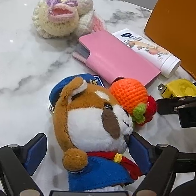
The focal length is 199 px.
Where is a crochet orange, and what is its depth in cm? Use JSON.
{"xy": [128, 95], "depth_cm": 17.9}
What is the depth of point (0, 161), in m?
0.086
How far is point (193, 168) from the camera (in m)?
0.087
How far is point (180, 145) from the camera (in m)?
0.204
